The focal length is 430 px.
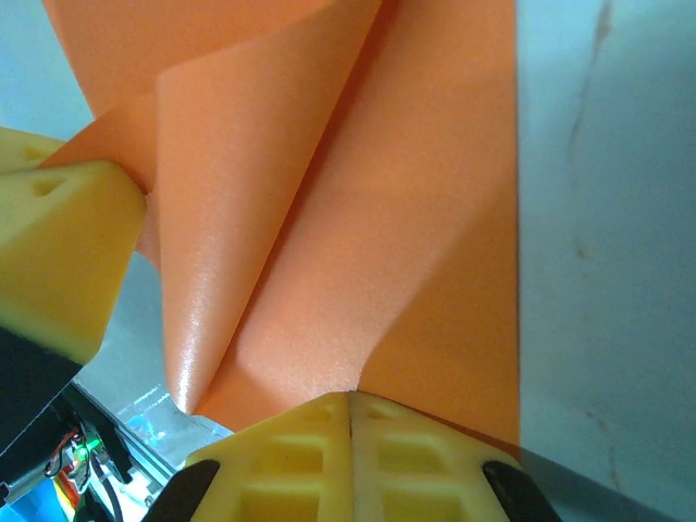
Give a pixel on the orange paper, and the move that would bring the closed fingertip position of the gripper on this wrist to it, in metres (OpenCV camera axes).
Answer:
(325,216), offset (-0.005, -0.041, -0.022)

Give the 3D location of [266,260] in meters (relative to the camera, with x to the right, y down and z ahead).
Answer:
(-0.016, 0.000, 0.087)

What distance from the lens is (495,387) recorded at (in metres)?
0.07

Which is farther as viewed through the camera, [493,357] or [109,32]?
[109,32]

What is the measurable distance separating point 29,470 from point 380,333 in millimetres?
413

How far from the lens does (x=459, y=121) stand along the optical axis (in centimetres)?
5.2

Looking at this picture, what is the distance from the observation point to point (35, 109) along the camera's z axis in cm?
13.8

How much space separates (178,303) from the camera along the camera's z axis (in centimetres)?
9.9

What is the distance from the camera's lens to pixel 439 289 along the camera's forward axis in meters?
0.06

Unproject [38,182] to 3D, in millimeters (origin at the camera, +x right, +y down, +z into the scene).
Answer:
(-59, -15, 81)

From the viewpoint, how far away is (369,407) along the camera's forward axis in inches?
3.23

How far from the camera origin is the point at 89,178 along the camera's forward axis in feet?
0.28

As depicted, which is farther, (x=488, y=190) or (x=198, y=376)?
(x=198, y=376)

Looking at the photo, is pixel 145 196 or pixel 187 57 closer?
pixel 187 57

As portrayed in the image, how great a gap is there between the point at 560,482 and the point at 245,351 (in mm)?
74

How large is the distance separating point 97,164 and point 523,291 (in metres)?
0.09

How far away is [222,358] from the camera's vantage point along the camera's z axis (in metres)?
0.12

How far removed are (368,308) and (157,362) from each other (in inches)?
5.23
